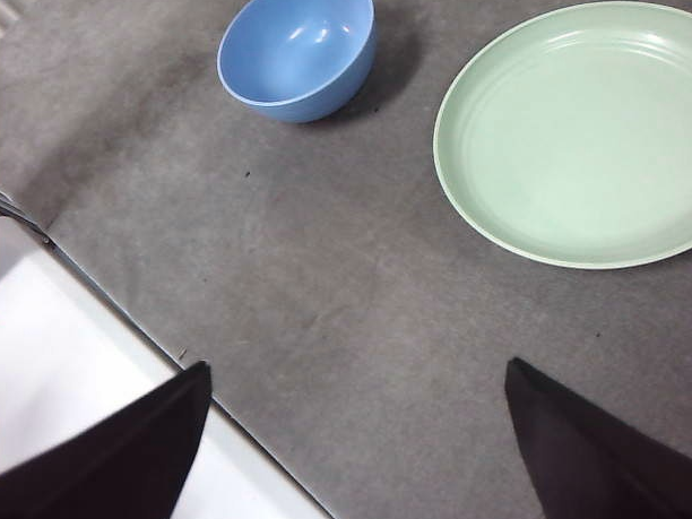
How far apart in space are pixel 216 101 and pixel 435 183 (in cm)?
24.3

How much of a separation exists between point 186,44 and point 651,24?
0.43 m

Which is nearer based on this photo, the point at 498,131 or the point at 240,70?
the point at 498,131

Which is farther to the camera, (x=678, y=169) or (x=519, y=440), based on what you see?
(x=678, y=169)

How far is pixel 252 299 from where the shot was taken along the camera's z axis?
1.271 ft

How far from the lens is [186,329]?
39.7cm

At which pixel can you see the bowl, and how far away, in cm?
(299,49), 46.6 cm

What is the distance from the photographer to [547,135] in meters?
0.35

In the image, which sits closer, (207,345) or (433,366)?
(433,366)

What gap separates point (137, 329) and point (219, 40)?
0.994 ft

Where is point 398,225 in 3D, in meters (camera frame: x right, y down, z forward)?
(0.038, -0.025, 0.369)

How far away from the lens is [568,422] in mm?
91

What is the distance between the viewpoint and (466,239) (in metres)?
0.35

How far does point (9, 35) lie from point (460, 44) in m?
0.61

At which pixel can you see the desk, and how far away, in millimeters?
(326,288), 369 millimeters

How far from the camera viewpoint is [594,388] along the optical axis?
28.5 centimetres

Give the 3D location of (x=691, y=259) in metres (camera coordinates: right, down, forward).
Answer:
(0.201, 0.000, 0.293)

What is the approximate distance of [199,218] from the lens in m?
0.44

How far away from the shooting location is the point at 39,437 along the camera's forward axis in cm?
40.3
